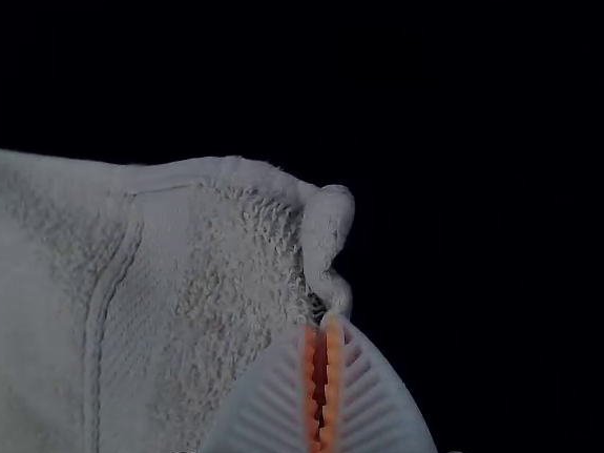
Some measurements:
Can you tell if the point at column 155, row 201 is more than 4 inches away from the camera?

yes

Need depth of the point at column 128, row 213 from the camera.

6.6 inches

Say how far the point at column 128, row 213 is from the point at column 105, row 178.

0.6 inches

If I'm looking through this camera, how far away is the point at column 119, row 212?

6.6 inches

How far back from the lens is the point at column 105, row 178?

6.7 inches

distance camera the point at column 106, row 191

6.7 inches

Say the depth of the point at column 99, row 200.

6.7 inches

